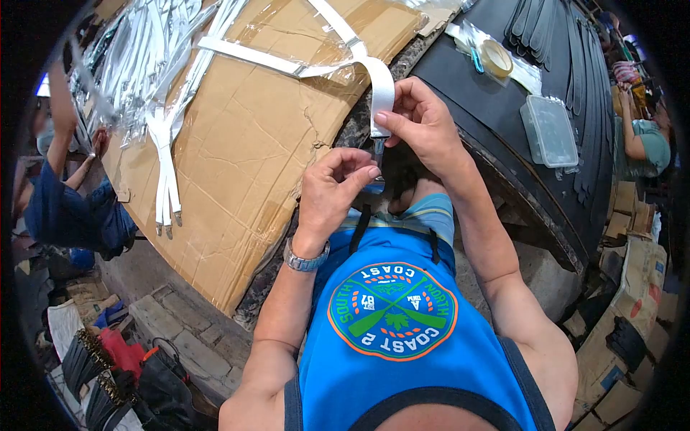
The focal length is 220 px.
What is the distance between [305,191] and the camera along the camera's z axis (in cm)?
26.7

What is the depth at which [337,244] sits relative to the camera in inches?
19.69

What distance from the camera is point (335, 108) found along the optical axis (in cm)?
32.8

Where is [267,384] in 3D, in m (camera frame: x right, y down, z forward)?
(-0.094, 0.182, 0.193)

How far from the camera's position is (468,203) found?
247mm

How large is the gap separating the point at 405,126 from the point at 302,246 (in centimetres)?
18.9

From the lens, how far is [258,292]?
15.76 inches

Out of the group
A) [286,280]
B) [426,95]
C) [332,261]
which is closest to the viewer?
[426,95]

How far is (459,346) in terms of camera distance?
200mm

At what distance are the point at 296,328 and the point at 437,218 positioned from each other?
43.7 centimetres

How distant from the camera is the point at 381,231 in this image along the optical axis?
1.681 feet

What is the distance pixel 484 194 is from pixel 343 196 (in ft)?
0.58

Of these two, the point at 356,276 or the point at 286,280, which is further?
the point at 356,276

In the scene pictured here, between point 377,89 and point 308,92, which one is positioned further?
point 308,92

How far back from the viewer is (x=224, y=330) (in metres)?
1.27

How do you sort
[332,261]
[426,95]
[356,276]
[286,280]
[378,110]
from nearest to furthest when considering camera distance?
[426,95], [378,110], [286,280], [356,276], [332,261]

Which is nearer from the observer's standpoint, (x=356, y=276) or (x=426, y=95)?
(x=426, y=95)

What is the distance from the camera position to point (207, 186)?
1.181 ft

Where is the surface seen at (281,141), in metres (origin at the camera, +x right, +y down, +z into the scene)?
(-0.114, -0.143, 0.343)

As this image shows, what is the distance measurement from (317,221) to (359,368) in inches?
7.02

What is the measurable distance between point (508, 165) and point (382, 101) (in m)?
0.34

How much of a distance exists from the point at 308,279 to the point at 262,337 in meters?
0.13

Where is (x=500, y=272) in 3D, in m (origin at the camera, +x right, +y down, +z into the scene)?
(0.241, 0.074, 0.287)
